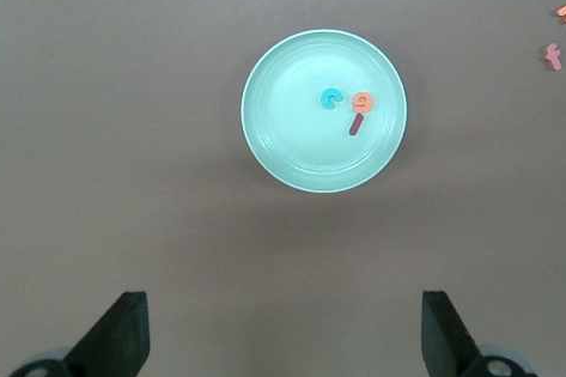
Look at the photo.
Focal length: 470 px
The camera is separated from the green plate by 57cm.
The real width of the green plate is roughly 20cm.
